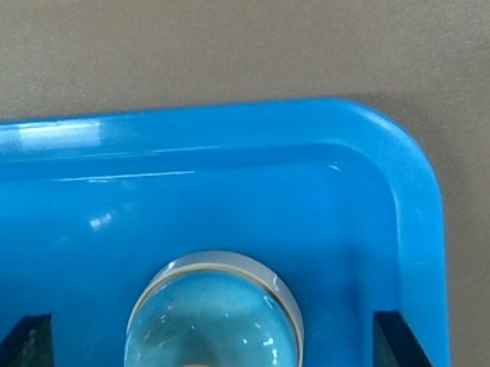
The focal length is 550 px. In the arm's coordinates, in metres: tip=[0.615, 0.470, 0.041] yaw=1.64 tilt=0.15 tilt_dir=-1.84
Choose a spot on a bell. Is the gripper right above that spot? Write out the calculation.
Bell: at (213, 352)
Where the gripper would land: (216, 312)
Gap right in the picture ≈ -0.001 m
Gap up in the picture ≈ -0.011 m
Picture right, in the arm's axes = (cos(yaw), sin(yaw)) = (cos(1.64), sin(1.64)) = (-0.069, 0.998)
Picture up, in the arm's axes = (-sin(yaw), cos(yaw)) = (-0.998, -0.069)
Move = gap right × picture right + gap up × picture up = -0.001 × (-0.069, 0.998) + (-0.011) × (-0.998, -0.069) = (0.011, 0.000) m
Target = tip + move = (0.615, 0.470) + (0.011, 0.000) = (0.626, 0.470) m
Distance to move = √(0.011² + 0.000²) = 0.011 m
Lined up (within 0.02 m)? 0.011 < 0.02, so yes
